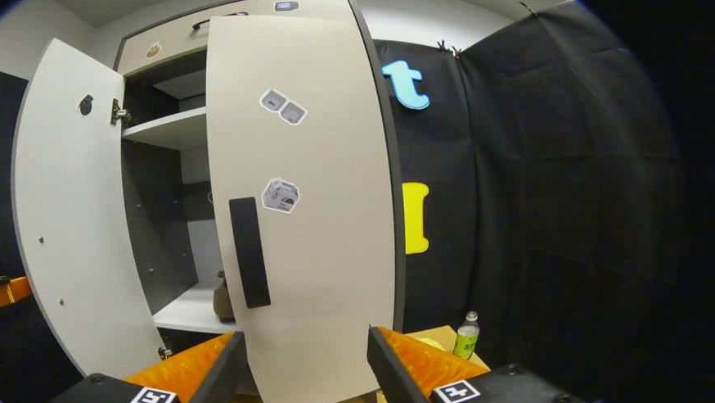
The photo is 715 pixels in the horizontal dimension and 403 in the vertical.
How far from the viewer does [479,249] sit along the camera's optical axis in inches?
43.68

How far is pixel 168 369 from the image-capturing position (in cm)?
6.8

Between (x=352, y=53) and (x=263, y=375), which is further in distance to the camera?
(x=352, y=53)

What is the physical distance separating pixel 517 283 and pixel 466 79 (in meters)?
1.05

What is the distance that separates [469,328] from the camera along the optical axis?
1.964 feet

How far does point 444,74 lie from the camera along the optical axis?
3.644 ft

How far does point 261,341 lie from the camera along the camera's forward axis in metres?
0.31

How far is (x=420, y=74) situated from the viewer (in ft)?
3.54

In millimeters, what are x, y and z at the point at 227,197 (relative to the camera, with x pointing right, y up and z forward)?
(-154, 7, 287)

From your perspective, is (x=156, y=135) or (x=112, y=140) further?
(x=156, y=135)

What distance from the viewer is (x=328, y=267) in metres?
0.35

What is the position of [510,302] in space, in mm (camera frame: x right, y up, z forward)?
(670, -446, 891)

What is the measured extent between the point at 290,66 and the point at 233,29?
11.7 centimetres

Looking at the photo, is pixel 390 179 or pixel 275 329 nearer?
pixel 275 329

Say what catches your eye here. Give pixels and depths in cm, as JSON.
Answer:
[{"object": "brown shoe", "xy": [222, 301], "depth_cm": 41.3}, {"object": "green bottle", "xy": [466, 335], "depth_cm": 59.3}]

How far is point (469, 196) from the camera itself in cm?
112.1

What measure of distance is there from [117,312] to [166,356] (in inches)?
7.46

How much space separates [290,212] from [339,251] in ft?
0.30
